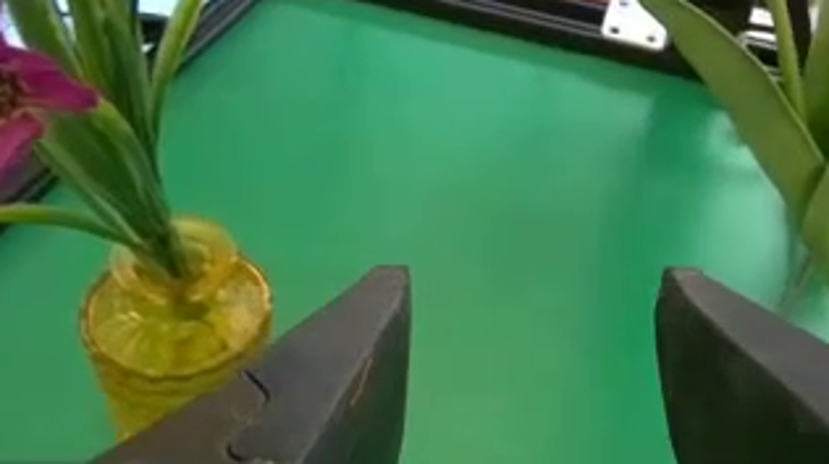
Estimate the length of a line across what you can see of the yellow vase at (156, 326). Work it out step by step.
True size ≈ 6.8 cm
Opposite edges: (93, 364), (256, 268)
Size in the image = √((256 − 93)² + (364 − 268)²) = 189 px
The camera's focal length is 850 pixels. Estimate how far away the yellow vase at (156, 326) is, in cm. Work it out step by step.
Distance from the camera = focal length × true size ÷ size in the image = 850 × 6.8 ÷ 189 = 30.6 cm
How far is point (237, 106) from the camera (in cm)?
57.7
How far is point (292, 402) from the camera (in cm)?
6.8
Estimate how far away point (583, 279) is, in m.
0.483
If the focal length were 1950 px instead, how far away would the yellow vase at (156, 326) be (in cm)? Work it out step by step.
Distance from the camera = focal length × true size ÷ size in the image = 1950 × 6.8 ÷ 189 = 70.2 cm
